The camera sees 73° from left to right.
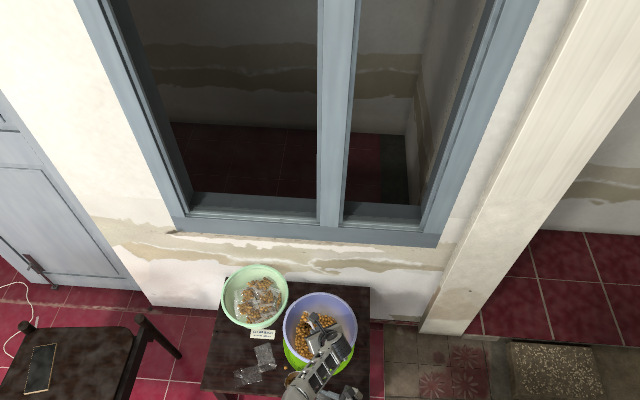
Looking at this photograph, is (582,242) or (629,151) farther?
(582,242)

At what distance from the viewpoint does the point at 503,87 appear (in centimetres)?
92.8

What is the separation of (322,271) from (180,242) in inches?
20.88

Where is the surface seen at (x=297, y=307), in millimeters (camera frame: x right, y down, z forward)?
(-79, 375, 1501)

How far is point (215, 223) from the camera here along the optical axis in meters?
1.423

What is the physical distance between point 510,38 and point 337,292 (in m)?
1.107

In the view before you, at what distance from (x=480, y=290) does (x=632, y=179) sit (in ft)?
3.124

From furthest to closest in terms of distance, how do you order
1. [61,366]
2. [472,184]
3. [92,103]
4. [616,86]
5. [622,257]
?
1. [622,257]
2. [61,366]
3. [472,184]
4. [92,103]
5. [616,86]

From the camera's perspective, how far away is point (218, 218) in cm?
140.7

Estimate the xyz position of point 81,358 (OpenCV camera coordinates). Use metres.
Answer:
(-0.783, 0.520, 1.411)

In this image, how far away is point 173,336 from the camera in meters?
1.916

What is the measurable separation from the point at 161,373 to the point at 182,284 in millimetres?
389

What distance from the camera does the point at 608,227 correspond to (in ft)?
7.154

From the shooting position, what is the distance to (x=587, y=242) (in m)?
2.184

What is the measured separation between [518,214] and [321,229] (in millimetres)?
589

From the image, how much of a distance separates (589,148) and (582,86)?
194 mm

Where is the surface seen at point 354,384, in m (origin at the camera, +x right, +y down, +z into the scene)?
(0.117, 0.624, 1.455)

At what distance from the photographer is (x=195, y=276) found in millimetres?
1741

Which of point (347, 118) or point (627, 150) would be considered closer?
point (347, 118)

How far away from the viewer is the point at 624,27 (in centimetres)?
76.6

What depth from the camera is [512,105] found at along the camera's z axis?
3.162 feet

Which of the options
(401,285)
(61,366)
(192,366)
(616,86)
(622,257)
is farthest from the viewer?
(622,257)

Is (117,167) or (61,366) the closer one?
(117,167)
